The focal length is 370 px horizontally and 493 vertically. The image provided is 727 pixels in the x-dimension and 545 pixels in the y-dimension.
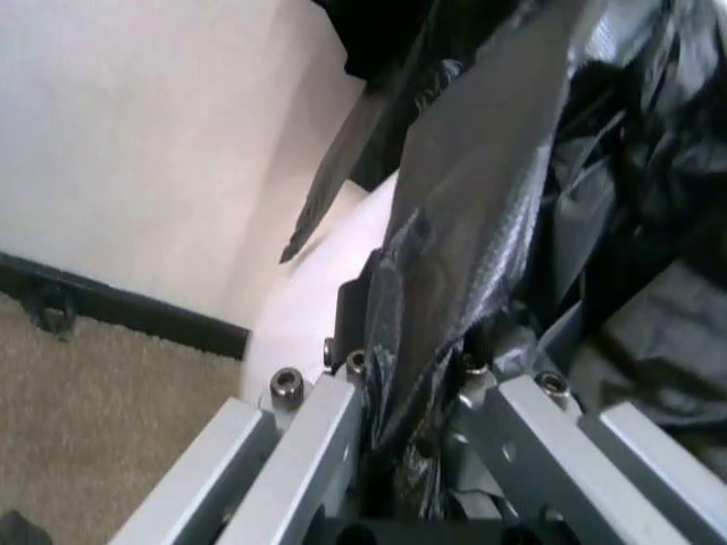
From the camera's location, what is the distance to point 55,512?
1.191 feet

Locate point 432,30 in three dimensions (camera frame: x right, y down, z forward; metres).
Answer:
(0.064, -0.168, 0.333)

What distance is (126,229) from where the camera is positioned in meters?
0.412

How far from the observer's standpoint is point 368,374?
97mm

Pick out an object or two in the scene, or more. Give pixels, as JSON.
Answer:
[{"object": "black film", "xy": [437, 261]}]

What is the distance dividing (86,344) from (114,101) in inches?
9.65

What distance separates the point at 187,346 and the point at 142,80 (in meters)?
0.302

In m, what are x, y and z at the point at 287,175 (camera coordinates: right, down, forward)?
(-0.082, -0.084, 0.410)

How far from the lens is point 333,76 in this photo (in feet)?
1.170

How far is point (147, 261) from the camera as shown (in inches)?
17.39

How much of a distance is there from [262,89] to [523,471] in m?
0.345

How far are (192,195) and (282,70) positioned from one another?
149 mm

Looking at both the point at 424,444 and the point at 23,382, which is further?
the point at 23,382

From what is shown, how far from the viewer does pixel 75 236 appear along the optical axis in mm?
405

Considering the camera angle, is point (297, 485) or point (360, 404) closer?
point (297, 485)

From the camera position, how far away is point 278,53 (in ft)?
1.100

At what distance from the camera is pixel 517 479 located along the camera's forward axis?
7.8 centimetres

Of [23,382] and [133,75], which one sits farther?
[23,382]
